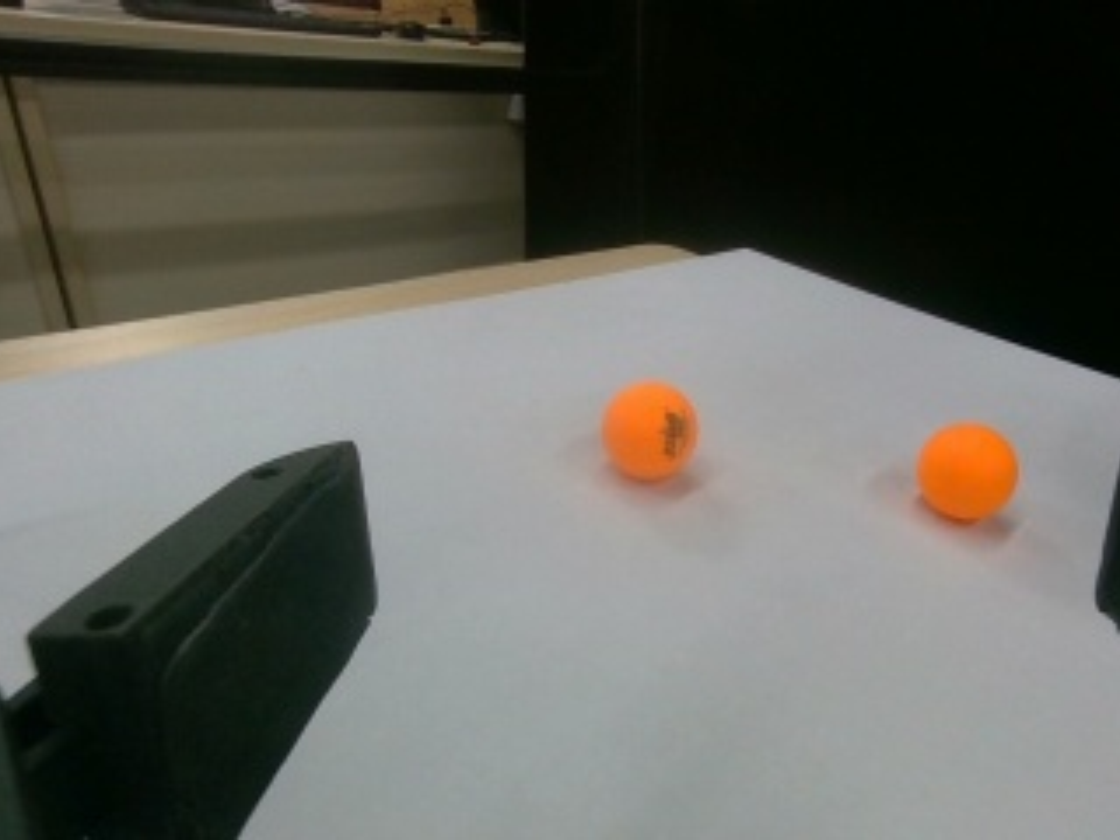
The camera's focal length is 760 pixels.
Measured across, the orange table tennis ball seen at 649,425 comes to 38mm.
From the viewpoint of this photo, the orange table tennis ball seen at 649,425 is 301mm away.
